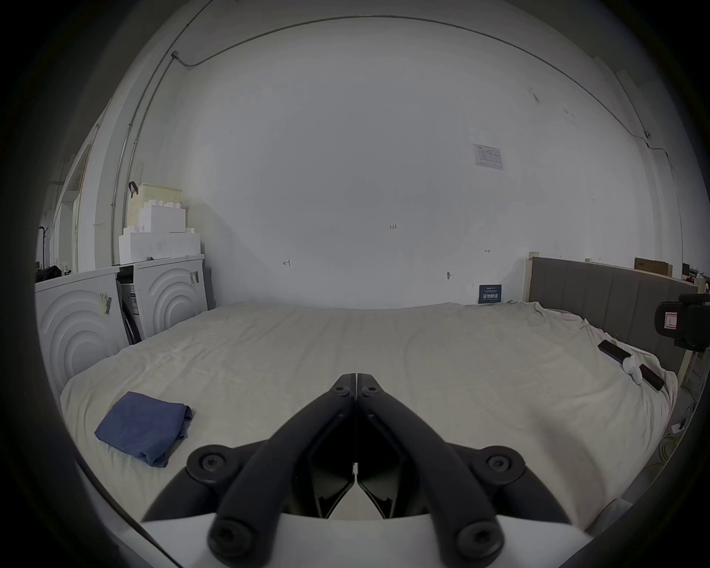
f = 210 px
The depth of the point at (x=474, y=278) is 116 centimeters.
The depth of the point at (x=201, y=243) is 127 centimeters.
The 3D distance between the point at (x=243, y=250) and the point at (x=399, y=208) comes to 102 centimeters.
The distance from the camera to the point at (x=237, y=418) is 33 centimeters.
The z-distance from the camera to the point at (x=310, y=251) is 122 centimeters.
